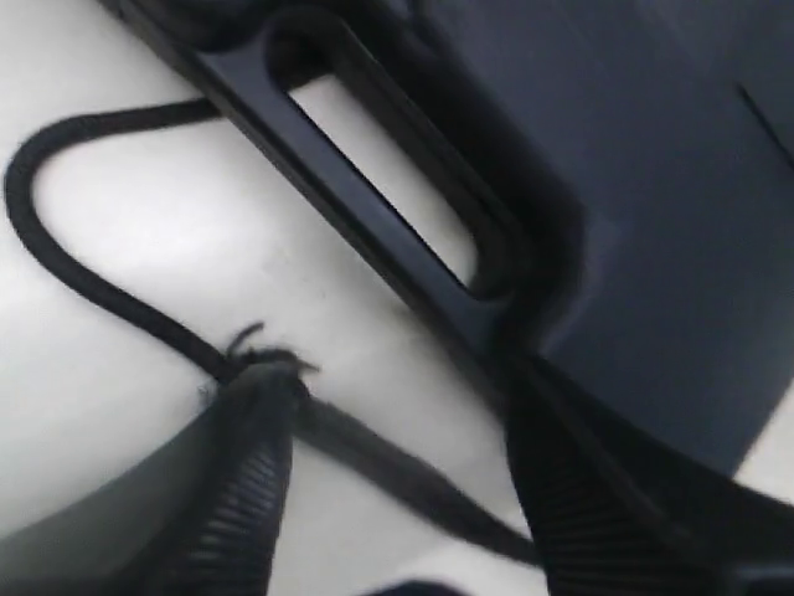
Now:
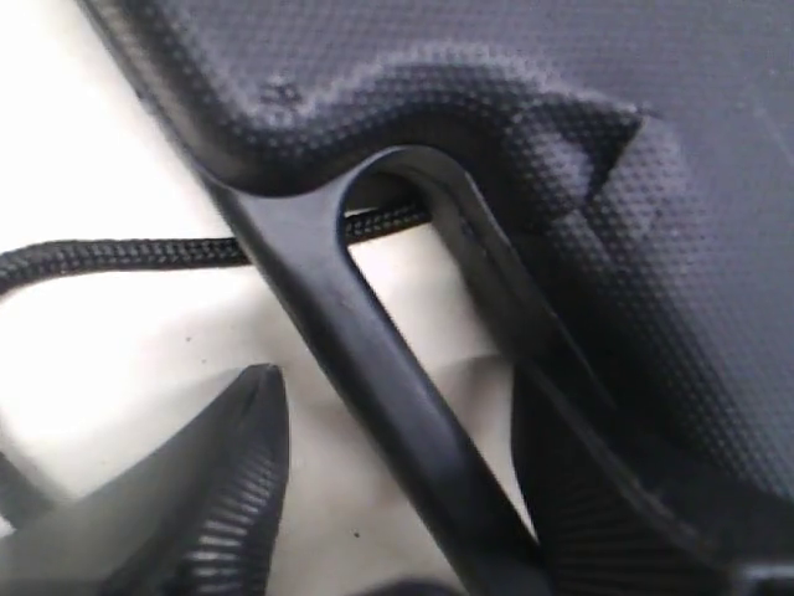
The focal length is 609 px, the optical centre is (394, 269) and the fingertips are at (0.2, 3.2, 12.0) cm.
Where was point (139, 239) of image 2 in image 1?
[132, 108]
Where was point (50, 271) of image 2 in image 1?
[77, 137]
